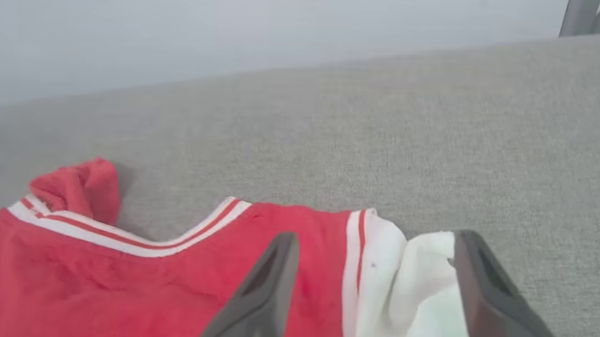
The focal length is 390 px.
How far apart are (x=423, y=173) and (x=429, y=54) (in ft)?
0.474

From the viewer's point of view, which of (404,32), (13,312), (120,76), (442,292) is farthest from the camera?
(120,76)

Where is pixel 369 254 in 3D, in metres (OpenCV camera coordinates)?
(0.037, 0.046, 0.200)

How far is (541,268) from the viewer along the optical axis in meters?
0.188

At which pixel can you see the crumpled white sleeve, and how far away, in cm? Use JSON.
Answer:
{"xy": [415, 317], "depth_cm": 16.4}

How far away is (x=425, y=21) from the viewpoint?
46.7 centimetres

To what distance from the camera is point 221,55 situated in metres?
0.536

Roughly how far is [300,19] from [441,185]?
1.076 ft

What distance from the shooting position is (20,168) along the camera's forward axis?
384 millimetres

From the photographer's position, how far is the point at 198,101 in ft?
1.213

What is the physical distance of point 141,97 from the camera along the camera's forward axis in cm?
40.4

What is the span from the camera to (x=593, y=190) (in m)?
0.207

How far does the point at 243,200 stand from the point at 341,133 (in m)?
0.085

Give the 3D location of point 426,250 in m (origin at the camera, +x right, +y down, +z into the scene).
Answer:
(0.065, 0.042, 0.190)

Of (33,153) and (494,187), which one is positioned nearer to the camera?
(494,187)

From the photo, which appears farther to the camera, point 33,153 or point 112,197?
point 33,153

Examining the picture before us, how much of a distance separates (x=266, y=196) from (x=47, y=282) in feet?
0.421

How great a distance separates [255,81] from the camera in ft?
1.211
